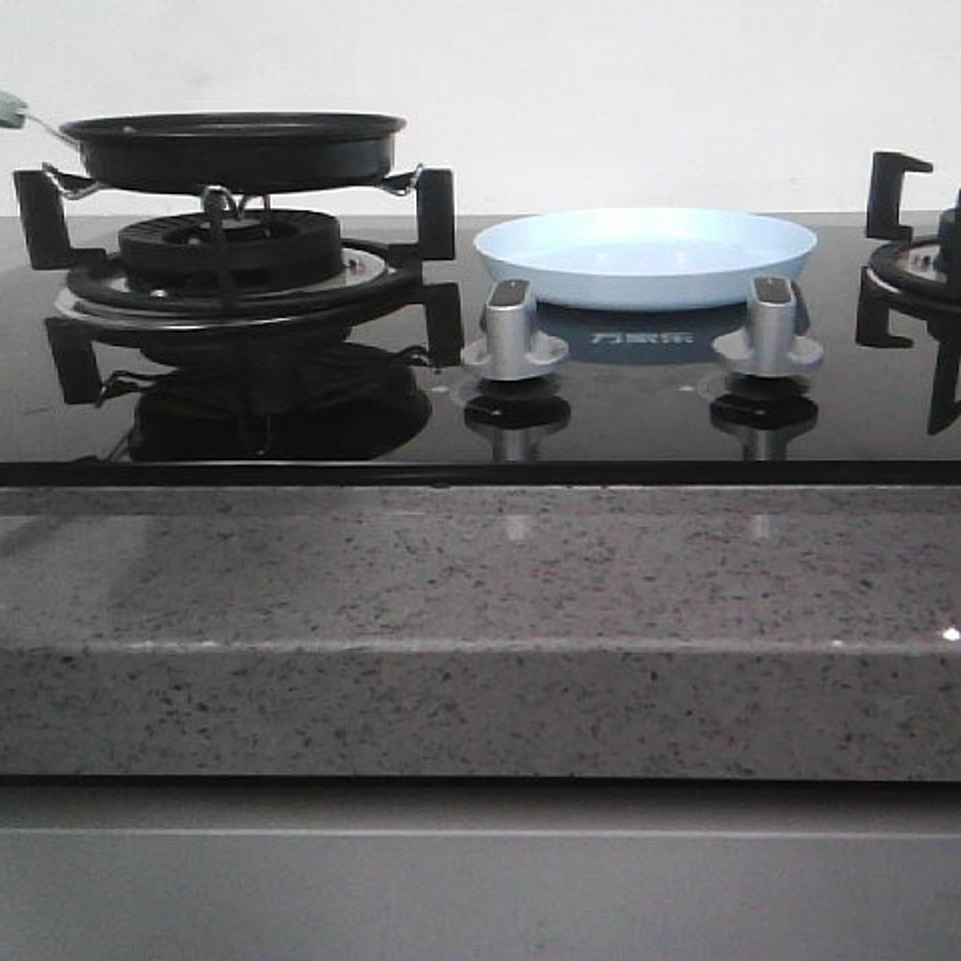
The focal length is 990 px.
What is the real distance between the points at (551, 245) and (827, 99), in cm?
29.5
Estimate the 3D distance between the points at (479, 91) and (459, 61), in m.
0.026
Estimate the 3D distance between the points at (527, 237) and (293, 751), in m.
0.402
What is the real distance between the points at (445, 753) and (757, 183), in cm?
62.8
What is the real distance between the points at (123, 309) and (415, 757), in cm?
31.9
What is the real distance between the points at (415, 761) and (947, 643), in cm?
13.4
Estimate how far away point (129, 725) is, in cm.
24.5
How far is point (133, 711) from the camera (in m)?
0.243
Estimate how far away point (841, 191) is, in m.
0.775
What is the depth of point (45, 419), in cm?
86.8
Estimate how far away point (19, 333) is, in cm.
83.8
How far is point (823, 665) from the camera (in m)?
0.234
